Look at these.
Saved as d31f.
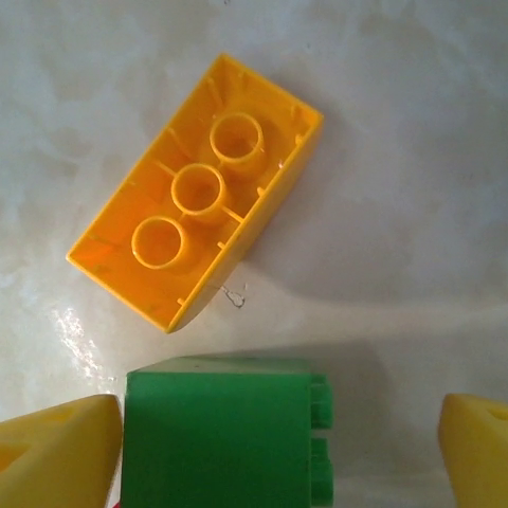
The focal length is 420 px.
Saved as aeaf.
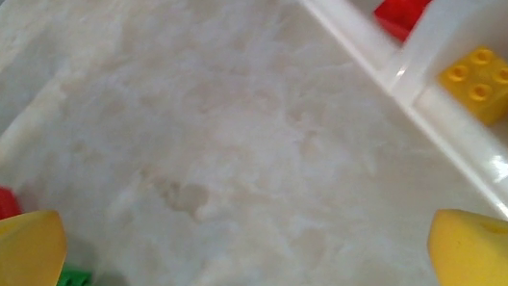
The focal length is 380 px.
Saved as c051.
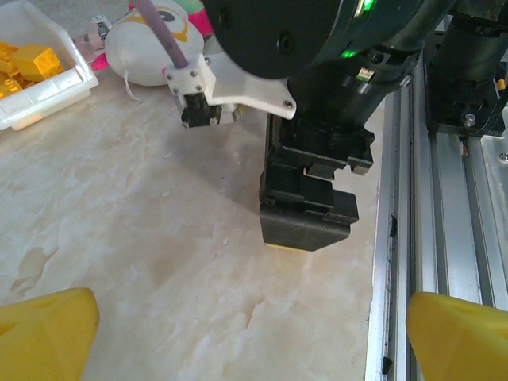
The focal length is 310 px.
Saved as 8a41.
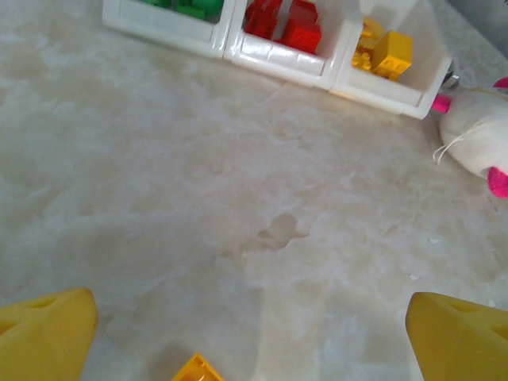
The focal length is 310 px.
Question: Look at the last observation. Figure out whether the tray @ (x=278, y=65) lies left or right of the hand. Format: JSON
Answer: {"estimate": "right"}

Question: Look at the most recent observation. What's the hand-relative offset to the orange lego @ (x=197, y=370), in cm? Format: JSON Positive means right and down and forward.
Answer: {"right_cm": -3.3, "down_cm": 11.0, "forward_cm": 5.4}

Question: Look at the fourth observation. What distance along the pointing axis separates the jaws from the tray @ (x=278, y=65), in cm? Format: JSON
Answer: {"estimate_cm": 28.4}

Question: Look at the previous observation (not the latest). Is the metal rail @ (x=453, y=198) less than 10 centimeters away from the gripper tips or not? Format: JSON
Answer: {"estimate": false}

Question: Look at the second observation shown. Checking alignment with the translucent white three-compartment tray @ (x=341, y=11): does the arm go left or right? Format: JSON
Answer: {"estimate": "right"}

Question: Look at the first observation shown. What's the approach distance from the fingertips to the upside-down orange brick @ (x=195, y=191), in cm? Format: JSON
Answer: {"estimate_cm": 3.3}

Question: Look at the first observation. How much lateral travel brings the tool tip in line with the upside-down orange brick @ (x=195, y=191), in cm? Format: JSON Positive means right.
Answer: {"right_cm": -2.2}

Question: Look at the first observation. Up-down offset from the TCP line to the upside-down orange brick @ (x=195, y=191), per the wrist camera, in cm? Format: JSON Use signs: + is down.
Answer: {"down_cm": -4.2}

